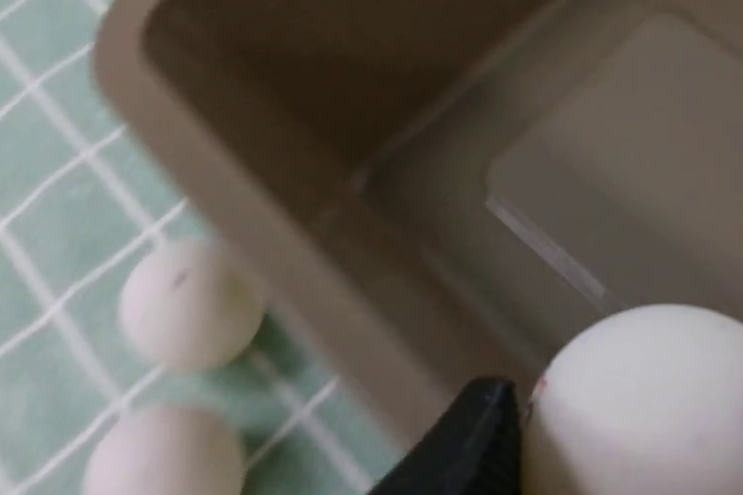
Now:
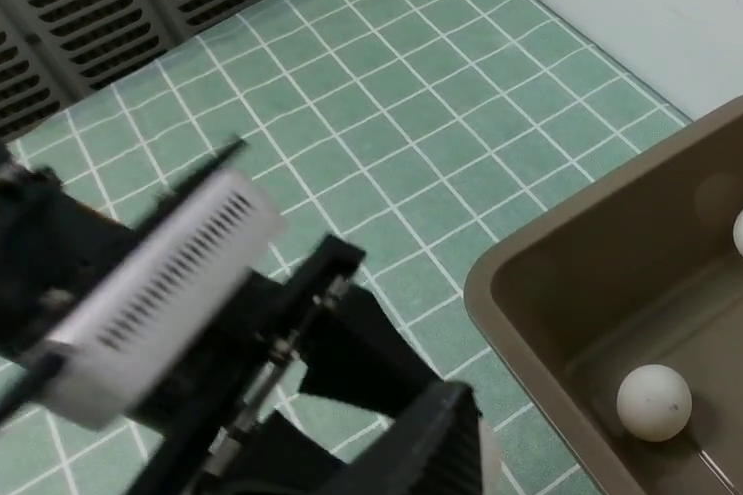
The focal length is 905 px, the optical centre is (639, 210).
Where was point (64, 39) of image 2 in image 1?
out of view
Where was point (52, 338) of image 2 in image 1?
moved
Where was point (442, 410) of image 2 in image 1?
on the gripper
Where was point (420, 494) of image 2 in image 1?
on the gripper
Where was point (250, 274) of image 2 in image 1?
out of view
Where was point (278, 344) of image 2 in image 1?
out of view
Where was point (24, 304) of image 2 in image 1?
out of view
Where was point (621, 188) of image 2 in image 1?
out of view
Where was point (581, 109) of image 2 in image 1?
out of view
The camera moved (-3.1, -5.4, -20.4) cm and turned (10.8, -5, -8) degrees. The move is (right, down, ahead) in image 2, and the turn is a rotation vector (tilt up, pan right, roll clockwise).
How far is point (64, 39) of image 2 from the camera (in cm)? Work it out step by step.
Same point in image 1: out of view, so can't triangulate
Depth by eye ≈ 93.4 cm
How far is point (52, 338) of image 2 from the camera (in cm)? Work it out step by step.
Same point in image 1: it moved, so can't triangulate
Depth by eye ≈ 24.1 cm
